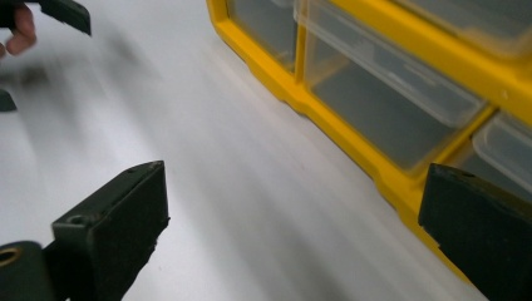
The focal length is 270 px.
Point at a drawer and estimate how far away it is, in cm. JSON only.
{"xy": [402, 104], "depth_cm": 15.3}
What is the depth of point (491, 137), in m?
0.11
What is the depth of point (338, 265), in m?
0.18
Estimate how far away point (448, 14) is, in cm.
10.9
